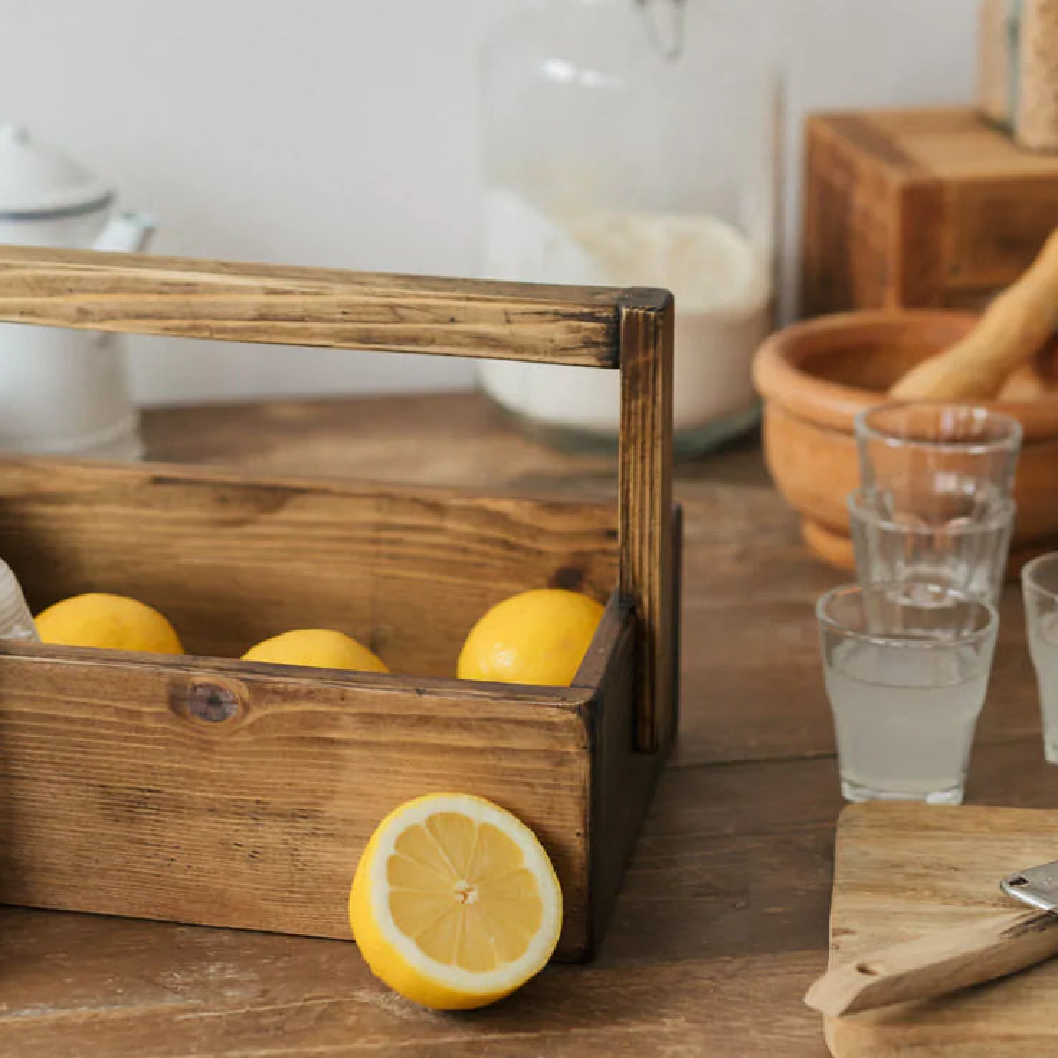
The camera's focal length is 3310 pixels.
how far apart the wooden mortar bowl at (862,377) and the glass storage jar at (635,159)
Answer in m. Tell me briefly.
I get 0.16 m.
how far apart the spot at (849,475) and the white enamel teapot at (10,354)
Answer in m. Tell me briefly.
I get 0.38 m.
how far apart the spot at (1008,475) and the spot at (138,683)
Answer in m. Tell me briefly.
I get 0.43 m.
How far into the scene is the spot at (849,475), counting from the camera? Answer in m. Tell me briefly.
Approximately 1.41 m.
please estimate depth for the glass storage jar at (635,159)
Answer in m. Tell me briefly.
The depth is 1.59 m.
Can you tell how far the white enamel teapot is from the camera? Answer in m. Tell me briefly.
1.50 m.
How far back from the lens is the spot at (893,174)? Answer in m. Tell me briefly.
1.52 m.
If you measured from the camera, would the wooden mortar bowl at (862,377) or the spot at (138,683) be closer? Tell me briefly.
That's the spot at (138,683).
